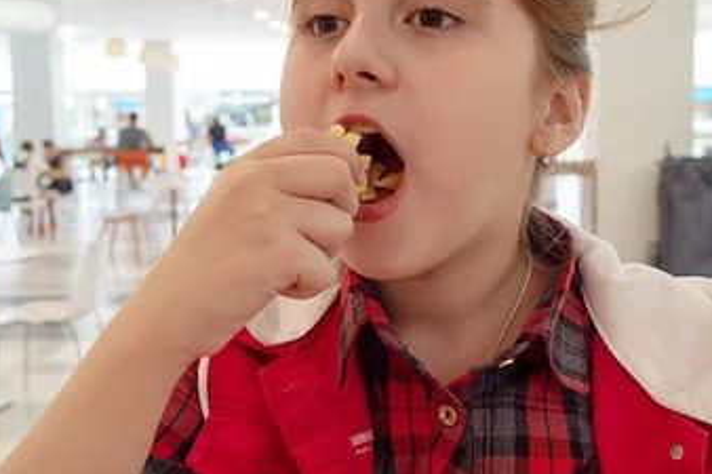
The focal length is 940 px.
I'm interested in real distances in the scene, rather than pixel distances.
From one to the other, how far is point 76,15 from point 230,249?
56.5 feet

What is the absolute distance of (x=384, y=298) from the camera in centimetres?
95

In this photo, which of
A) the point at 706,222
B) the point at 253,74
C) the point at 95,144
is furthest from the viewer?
the point at 253,74

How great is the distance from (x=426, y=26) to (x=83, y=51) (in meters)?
25.1

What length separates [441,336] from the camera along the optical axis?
3.10ft

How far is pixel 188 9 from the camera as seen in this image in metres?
16.0

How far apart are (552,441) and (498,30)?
1.24ft

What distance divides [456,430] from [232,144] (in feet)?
72.2

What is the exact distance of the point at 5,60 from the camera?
2636cm

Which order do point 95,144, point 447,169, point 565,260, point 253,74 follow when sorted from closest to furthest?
1. point 447,169
2. point 565,260
3. point 95,144
4. point 253,74

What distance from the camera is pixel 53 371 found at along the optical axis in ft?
16.3

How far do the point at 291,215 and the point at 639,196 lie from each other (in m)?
6.18

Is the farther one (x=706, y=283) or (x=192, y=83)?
(x=192, y=83)

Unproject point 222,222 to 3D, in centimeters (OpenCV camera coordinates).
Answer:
(-10, -1, 68)

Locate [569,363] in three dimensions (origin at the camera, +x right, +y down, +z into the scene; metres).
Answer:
(0.20, 0.12, 0.87)

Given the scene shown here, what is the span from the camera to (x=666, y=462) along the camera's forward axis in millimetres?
807

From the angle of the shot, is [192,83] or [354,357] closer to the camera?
[354,357]

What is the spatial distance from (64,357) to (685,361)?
16.0ft

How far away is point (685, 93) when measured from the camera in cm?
647

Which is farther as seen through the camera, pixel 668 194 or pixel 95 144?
pixel 95 144

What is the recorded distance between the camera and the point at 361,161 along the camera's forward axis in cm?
73

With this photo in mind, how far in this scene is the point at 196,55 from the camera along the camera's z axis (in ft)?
82.7

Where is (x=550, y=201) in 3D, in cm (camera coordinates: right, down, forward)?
(25, -5, 120)
